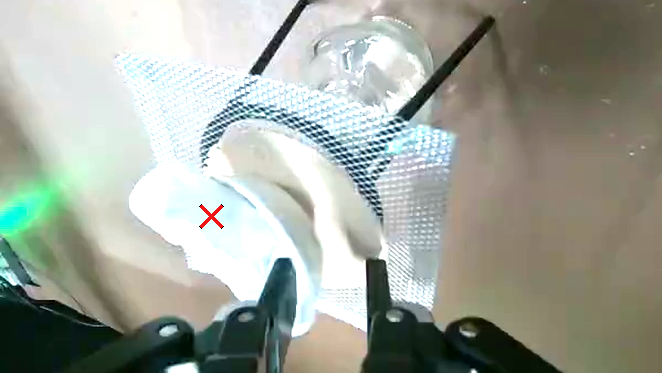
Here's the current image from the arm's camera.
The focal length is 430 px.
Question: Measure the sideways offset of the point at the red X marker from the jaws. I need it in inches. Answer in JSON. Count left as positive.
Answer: {"left_in": 1.6}

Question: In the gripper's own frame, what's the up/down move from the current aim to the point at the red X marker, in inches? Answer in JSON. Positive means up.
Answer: {"up_in": 1.0}

